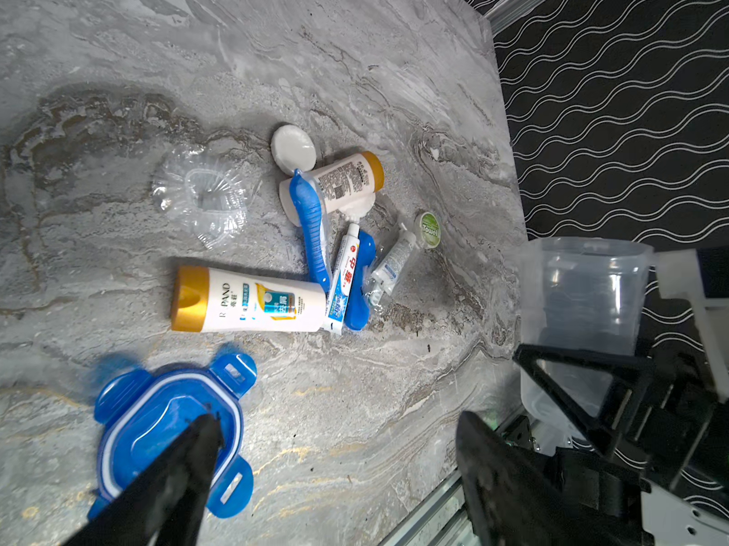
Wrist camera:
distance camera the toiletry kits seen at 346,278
about 0.303 m
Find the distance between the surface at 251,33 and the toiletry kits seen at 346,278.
about 0.234 m
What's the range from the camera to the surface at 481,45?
about 0.620 m
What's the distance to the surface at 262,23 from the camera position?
about 0.276 m
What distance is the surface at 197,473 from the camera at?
about 0.076 m
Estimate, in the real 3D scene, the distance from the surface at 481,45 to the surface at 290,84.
about 0.517 m
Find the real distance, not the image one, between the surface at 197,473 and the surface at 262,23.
about 0.342 m
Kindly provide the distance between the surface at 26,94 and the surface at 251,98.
about 0.150 m
